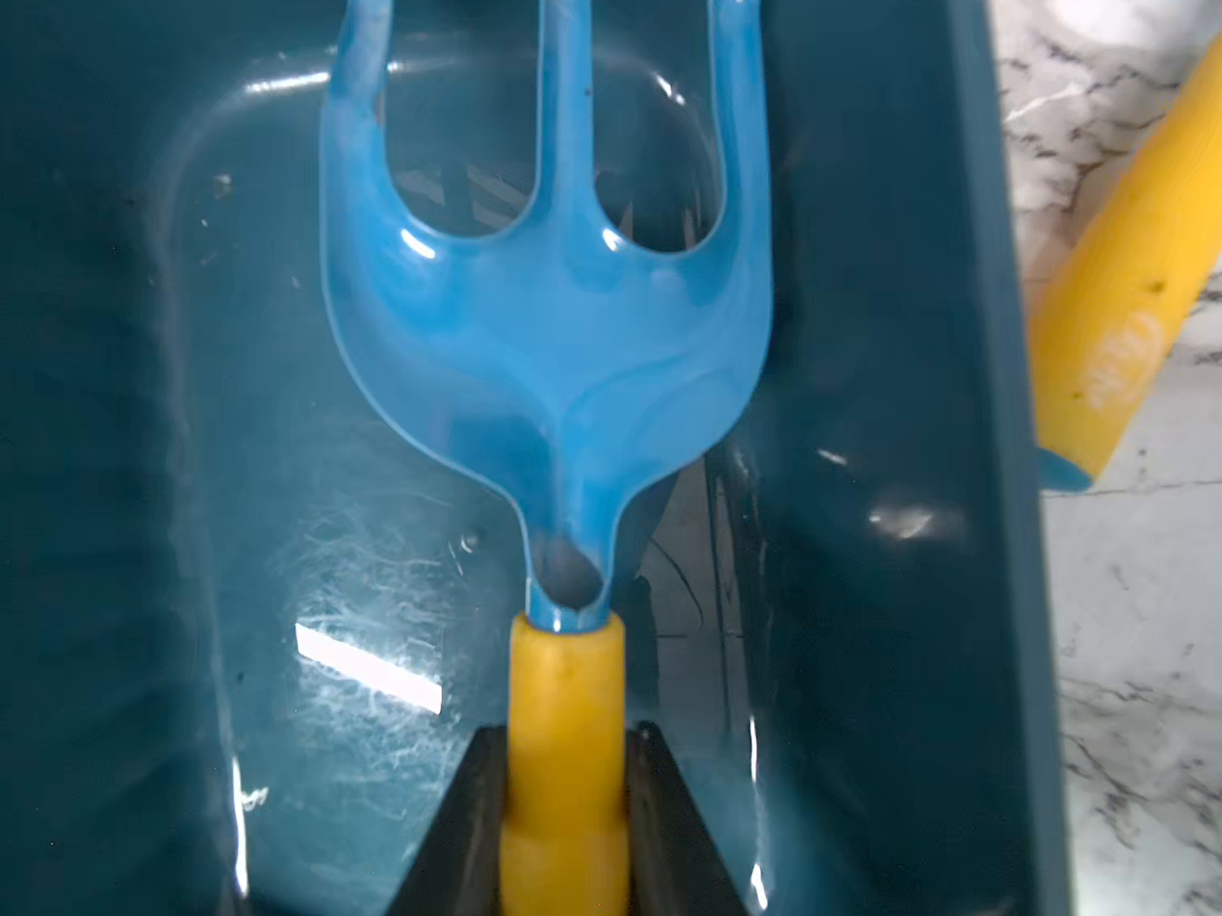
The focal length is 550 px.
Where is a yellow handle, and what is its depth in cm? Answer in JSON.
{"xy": [564, 877], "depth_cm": 7.2}
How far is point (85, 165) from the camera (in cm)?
10.7
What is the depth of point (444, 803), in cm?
7.5
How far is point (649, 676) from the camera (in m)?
0.13
